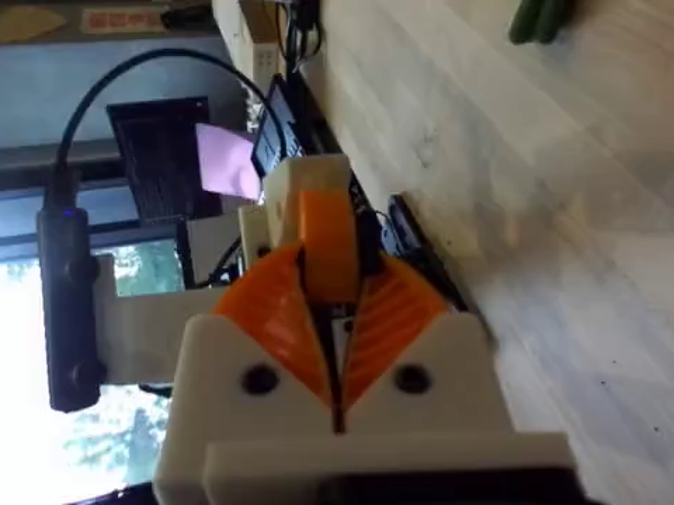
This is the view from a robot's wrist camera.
### Guess how far point <520, 194> is from the lens.
[a] 36 centimeters [b] 127 centimeters [c] 19 centimeters [d] 68 centimeters
[a] 36 centimeters

### How far is point <103, 115> located from point <621, 24>?
[a] 47 centimeters [b] 295 centimeters [c] 160 centimeters [d] 87 centimeters
[b] 295 centimeters

### Which sits further from the lens, point <207, 239> or point <621, 24>?
[a] point <207, 239> [b] point <621, 24>
[a] point <207, 239>

### Estimate depth: point <103, 115>.
[a] 278 centimeters [b] 725 centimeters [c] 449 centimeters [d] 1172 centimeters
[a] 278 centimeters

### Are the camera and point <9, 227> separated by more than 100 centimeters?
[a] No [b] Yes
[b] Yes

### What's the distance from my viewpoint to point <16, 234>?
[a] 107 centimeters [b] 64 centimeters [c] 179 centimeters [d] 298 centimeters
[d] 298 centimeters

### What's the camera depth reading for point <38, 39>?
[a] 493 centimeters [b] 240 centimeters [c] 116 centimeters
[b] 240 centimeters

